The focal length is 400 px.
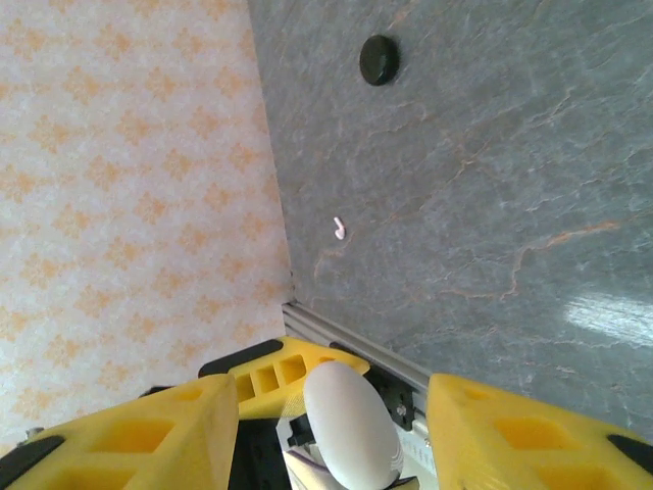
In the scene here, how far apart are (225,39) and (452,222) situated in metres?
0.611

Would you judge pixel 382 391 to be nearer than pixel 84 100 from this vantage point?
Yes

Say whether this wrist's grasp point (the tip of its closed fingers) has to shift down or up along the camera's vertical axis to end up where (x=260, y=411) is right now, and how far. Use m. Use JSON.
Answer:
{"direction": "down", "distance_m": 0.035}

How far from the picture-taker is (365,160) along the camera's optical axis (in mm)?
495

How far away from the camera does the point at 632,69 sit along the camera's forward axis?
0.241 m

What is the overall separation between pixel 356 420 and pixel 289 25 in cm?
59.0

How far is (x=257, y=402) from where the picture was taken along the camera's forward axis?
164 mm

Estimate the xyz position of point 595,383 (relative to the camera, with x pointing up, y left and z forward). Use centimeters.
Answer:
(-10.9, -20.4, 30.4)

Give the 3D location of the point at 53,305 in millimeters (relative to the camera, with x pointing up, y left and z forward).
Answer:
(-107, 465, 663)

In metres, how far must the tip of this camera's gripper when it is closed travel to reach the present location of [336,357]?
0.076

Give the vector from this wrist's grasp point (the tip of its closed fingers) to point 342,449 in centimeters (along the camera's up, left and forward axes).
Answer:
(-3.2, -0.3, 3.4)

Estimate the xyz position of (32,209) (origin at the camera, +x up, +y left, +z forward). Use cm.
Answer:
(5.1, 48.0, 63.5)

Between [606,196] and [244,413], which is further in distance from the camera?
[606,196]

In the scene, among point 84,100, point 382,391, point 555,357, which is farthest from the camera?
point 84,100

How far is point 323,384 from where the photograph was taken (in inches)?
5.49

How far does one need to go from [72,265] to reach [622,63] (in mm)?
766

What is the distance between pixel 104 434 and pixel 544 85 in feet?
1.076

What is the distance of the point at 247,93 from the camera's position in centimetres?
79.2

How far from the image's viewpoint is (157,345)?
29.71 inches

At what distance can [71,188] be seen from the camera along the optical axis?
660 millimetres

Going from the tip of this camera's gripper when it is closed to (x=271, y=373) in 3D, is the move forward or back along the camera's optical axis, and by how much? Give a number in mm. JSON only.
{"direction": "forward", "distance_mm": 79}

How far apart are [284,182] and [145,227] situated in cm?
26.6

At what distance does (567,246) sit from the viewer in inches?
11.79

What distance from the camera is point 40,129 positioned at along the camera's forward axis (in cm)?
63.0

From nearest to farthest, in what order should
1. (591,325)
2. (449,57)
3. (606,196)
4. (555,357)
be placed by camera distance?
(606,196) → (591,325) → (555,357) → (449,57)

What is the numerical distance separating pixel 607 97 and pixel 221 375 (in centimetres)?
29.1

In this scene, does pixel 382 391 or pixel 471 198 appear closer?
pixel 471 198
